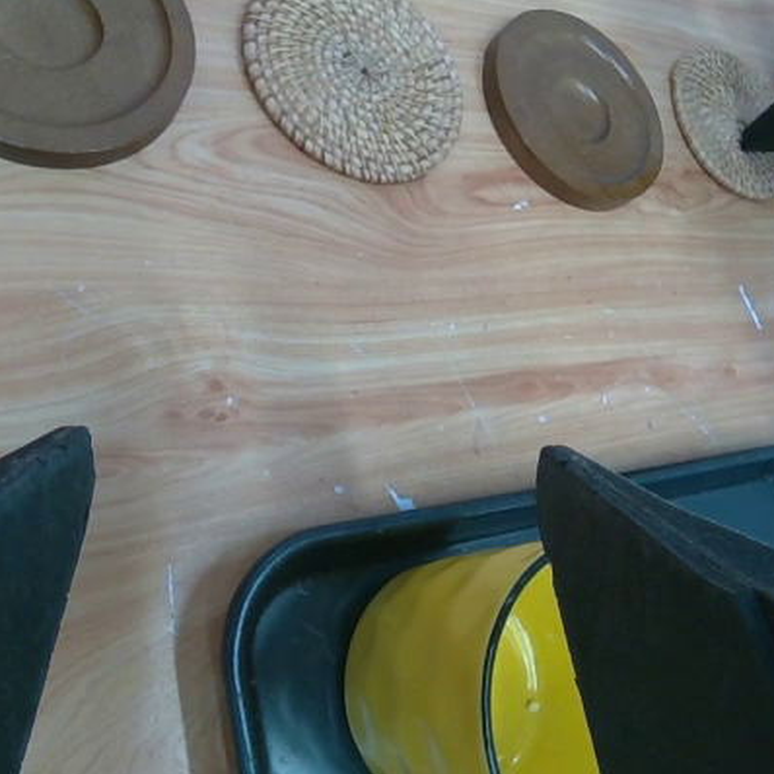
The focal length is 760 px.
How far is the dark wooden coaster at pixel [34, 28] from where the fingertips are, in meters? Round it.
Approx. 0.21 m.
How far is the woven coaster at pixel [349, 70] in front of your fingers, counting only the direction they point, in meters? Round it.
Approx. 0.22 m.
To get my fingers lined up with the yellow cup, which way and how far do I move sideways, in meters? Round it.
0.04 m right.
